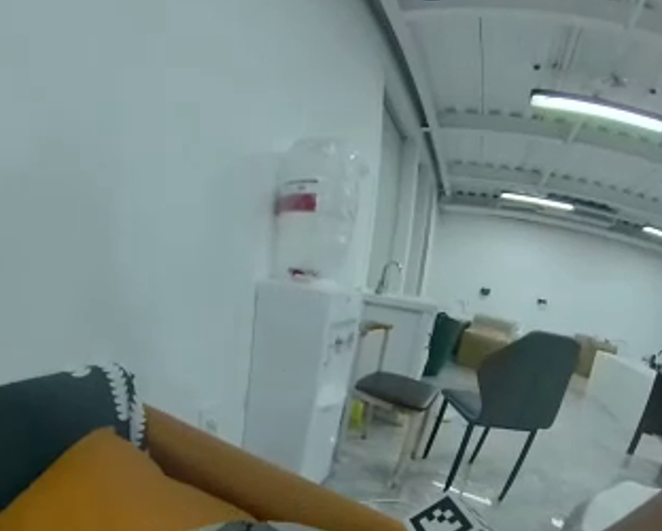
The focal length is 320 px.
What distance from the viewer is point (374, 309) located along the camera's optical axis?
2094 millimetres

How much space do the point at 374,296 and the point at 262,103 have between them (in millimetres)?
1355

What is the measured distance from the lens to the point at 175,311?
0.752 metres

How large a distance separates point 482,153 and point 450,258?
5.657 ft

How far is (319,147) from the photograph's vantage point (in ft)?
3.584

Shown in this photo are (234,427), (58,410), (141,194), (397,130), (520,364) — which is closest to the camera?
(58,410)

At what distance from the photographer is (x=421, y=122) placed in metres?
3.845

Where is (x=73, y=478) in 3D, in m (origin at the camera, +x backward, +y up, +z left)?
(-0.301, -0.301, 0.377)

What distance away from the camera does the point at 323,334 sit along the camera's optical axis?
0.979 metres

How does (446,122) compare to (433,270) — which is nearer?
(446,122)

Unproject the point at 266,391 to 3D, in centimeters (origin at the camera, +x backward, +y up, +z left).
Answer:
(-104.2, -43.4, 21.4)

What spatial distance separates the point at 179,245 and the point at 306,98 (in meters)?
0.921

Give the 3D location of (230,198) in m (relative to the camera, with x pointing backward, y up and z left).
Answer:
(-0.947, 0.207, 0.287)

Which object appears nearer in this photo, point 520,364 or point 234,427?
point 234,427

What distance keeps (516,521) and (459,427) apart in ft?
3.145

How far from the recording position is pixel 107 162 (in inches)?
22.58

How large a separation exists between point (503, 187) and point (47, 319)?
5.975 meters

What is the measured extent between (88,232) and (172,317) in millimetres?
307

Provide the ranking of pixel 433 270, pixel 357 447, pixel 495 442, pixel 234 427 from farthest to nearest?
pixel 433 270, pixel 495 442, pixel 357 447, pixel 234 427

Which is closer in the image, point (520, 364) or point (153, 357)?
point (153, 357)

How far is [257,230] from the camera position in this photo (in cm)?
108.2

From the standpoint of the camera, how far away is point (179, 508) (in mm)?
306

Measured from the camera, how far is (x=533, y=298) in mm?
5051
